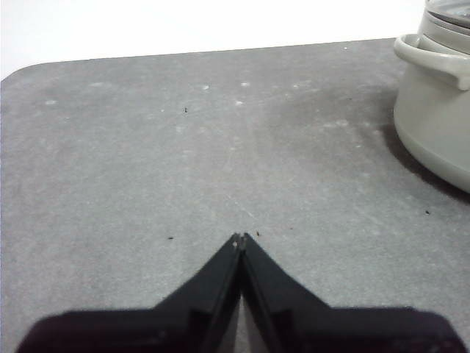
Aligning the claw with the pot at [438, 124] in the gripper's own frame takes 16 centimeters right and 1 centimeter up.
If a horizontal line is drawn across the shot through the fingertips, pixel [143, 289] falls below it.
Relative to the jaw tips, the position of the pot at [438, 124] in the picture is higher.
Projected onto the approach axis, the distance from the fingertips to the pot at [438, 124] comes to 16 centimeters.
